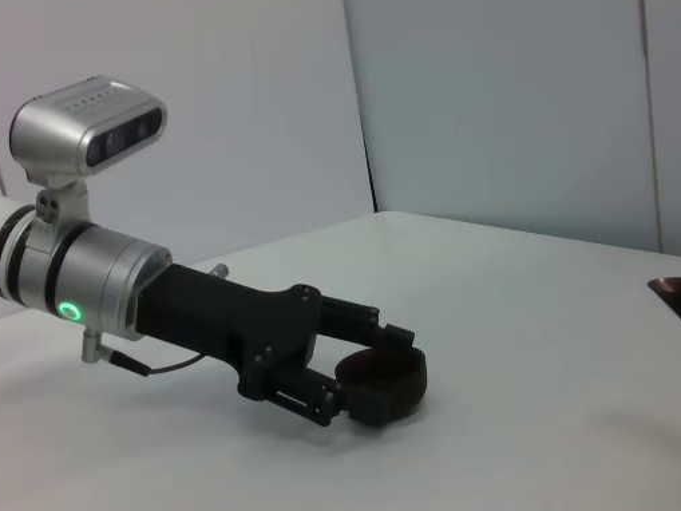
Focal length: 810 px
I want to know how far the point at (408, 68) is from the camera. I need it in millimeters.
875
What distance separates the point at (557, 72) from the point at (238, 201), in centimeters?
36.4
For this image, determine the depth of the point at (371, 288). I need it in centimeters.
68.5
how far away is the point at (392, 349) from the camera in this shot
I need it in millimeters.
457
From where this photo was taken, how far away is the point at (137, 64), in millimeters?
814
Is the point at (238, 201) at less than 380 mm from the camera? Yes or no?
No
